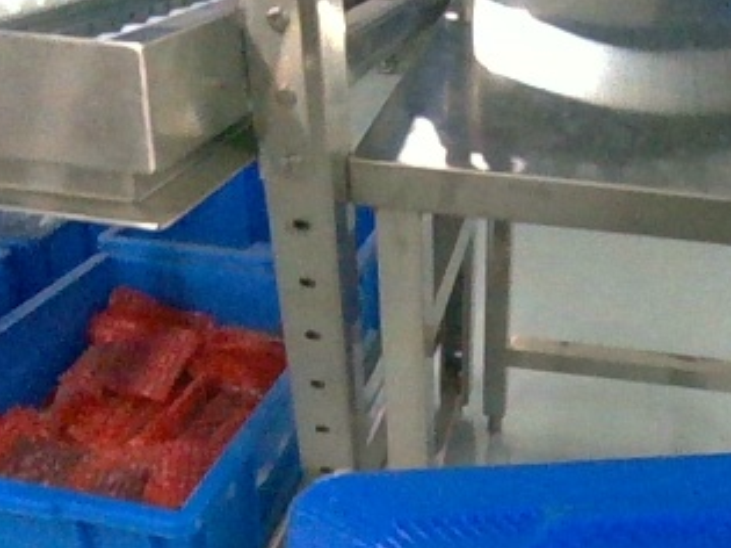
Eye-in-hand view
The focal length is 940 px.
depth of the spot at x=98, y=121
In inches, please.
20.7 inches
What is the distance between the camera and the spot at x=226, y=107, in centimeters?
60.7 centimeters
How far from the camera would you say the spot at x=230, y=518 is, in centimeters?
84.3 centimeters
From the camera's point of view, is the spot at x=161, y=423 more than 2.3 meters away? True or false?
False
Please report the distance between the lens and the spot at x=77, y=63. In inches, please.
20.3 inches
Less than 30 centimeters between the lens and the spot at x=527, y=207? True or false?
False
